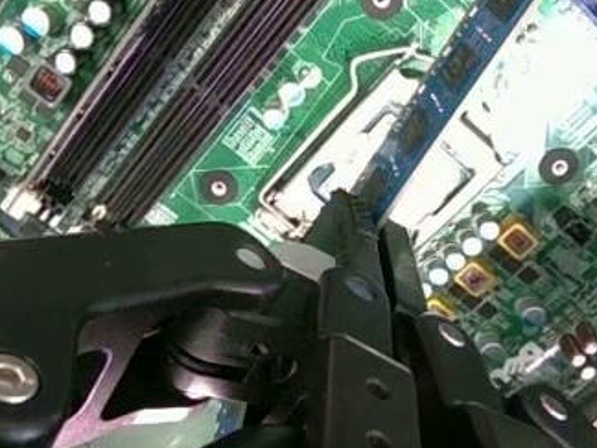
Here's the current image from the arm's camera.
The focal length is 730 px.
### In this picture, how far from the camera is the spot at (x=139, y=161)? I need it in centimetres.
That's 22.7 cm.

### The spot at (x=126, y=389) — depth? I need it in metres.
I'd say 0.107 m.

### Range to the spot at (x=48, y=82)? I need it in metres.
The camera is 0.214 m from the spot at (x=48, y=82).

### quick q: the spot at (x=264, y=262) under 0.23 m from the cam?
Yes

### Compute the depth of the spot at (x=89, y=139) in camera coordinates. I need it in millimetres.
It's 218 mm away.

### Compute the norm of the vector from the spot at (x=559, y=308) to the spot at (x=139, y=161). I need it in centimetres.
Somewhere around 14.8 cm.

